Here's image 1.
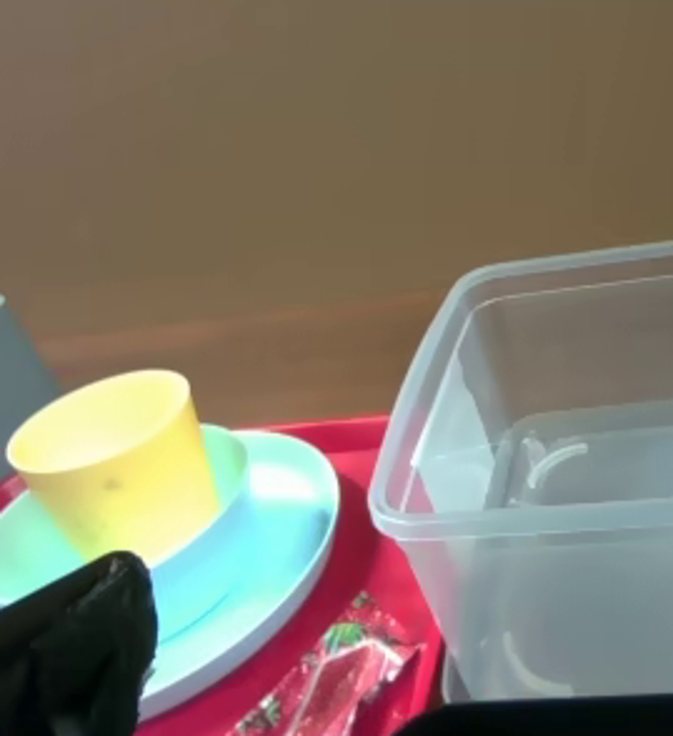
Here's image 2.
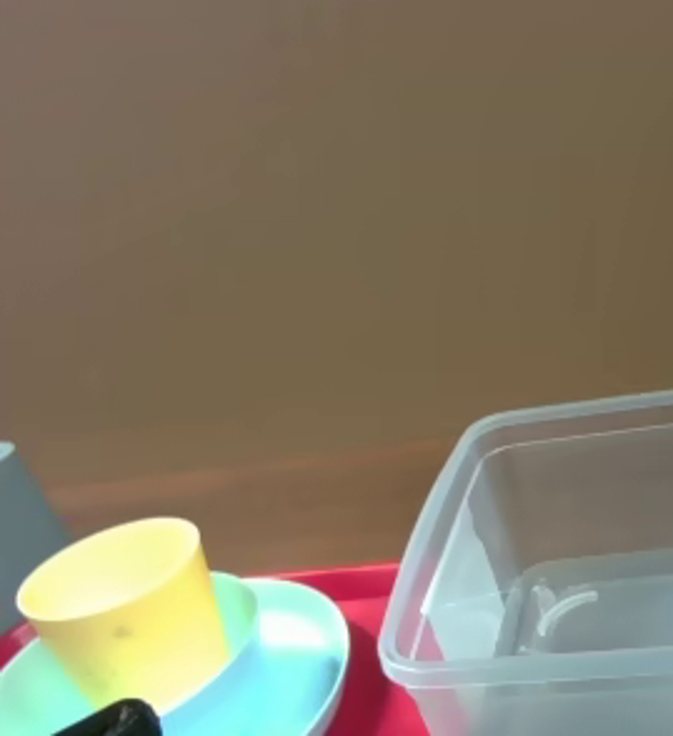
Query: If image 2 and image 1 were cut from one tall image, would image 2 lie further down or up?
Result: up
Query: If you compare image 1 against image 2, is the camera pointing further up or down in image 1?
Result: down
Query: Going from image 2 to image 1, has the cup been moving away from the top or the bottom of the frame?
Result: the bottom
